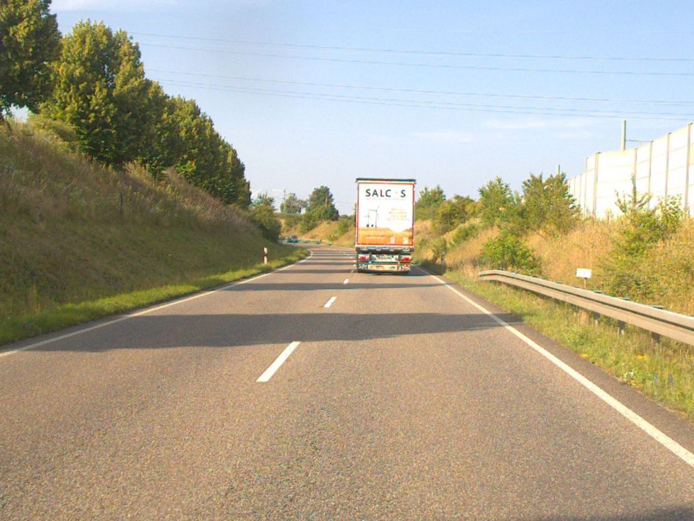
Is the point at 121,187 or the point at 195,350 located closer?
the point at 195,350

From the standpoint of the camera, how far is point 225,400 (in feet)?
31.1

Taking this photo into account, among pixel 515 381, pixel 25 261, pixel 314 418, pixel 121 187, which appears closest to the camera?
pixel 314 418

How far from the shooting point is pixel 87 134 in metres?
53.0

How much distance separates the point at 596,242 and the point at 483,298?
968 centimetres

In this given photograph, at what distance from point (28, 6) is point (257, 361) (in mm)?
30002

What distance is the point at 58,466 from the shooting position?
676cm

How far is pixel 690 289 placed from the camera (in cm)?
2109

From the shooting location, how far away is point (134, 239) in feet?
130

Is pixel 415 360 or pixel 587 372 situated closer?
pixel 587 372

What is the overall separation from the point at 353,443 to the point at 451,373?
402 centimetres

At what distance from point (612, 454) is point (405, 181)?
35.1 m

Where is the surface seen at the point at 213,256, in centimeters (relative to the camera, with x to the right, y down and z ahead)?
(-694, -20, 5182)

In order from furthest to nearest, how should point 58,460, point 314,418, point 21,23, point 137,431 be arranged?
1. point 21,23
2. point 314,418
3. point 137,431
4. point 58,460

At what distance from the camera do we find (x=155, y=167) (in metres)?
67.6

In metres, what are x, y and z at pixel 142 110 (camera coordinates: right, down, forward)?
(-11.16, -7.84, 54.69)

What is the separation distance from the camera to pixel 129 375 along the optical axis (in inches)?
437

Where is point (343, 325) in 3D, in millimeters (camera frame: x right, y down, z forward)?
(-50, 1092, 17484)

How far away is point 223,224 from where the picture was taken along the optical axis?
232ft

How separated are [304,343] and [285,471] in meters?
8.05

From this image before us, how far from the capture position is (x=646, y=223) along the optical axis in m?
28.1

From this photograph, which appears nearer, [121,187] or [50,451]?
[50,451]

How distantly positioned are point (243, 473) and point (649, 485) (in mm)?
2622
